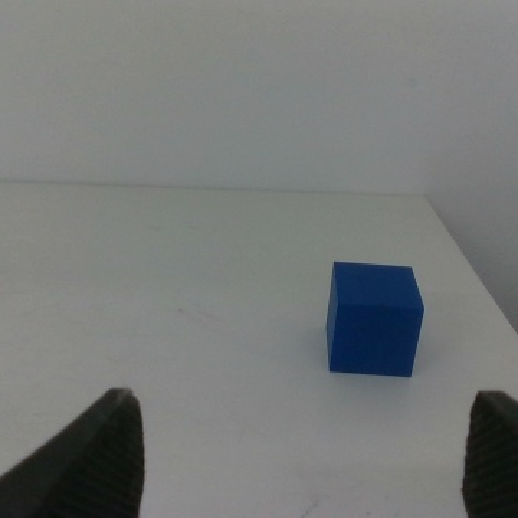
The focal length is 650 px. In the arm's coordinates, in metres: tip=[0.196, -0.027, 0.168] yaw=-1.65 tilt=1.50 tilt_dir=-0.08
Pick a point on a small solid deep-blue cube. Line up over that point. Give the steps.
Small solid deep-blue cube: pixel (376, 300)
Where the gripper would land: below the image
Offset right in the image ≈ 0.056 m
Offset up in the image ≈ 0.235 m
Image right, in the arm's axes = (cos(yaw), sin(yaw)) = (cos(-1.65), sin(-1.65)) = (-0.079, -0.997)
Image up, in the arm's axes = (-sin(yaw), cos(yaw)) = (0.997, -0.079)
Move = offset right · image right + offset up · image up = 0.056 · (-0.079, -0.997) + 0.235 · (0.997, -0.079) = (0.230, -0.074) m
Goal = tip + move = (0.196, -0.027) + (0.230, -0.074) = (0.426, -0.101) m
Length of the move = √(0.230² + (-0.074)²) = 0.242 m
Lined up to begin with (within 0.02 m)? 0.242 ≥ 0.02, so no
